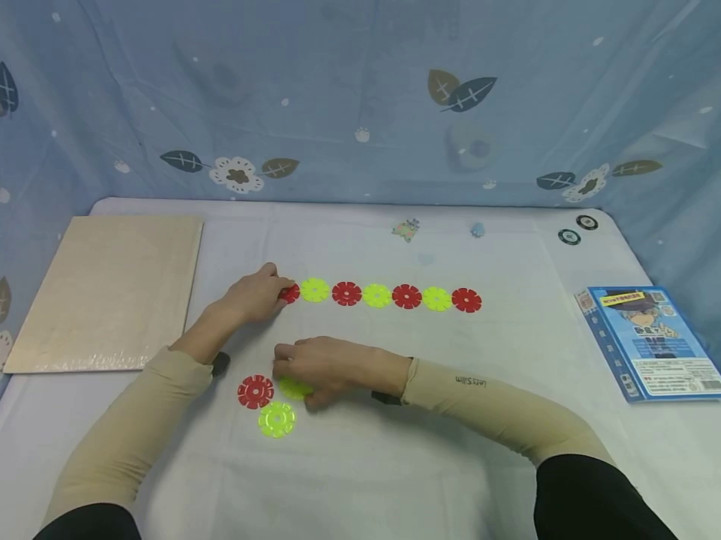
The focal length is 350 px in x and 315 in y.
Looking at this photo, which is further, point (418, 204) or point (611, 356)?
point (418, 204)

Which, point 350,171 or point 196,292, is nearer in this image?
point 196,292

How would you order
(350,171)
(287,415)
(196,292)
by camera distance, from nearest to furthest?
(287,415), (196,292), (350,171)

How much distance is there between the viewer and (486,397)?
0.382 metres

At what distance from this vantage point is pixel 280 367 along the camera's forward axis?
43.1cm

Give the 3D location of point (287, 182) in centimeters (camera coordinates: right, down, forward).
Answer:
(-13.0, -17.2, 61.0)

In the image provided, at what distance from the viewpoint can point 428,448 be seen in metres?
0.460

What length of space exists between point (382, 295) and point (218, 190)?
365 mm

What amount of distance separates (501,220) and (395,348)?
36.2 centimetres

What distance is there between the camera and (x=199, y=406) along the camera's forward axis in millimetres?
442

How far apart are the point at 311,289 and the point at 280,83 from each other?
32.9cm

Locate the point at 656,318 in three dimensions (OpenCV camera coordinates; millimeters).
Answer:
(446, 82, 579)

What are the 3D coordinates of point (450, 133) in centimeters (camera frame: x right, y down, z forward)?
(12.7, -21.9, 52.1)

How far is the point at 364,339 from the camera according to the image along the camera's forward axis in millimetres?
534

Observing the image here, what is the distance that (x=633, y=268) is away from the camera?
66.9cm

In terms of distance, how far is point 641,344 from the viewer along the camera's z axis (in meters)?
0.547

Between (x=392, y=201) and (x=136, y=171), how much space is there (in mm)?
458

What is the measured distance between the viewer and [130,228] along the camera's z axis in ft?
1.866

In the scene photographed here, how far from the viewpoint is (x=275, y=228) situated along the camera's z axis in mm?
620

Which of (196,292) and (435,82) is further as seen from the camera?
(196,292)

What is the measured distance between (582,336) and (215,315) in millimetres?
547

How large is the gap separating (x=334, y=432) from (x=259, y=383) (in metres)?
0.122

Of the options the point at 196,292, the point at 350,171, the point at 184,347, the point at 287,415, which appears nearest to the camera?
the point at 184,347
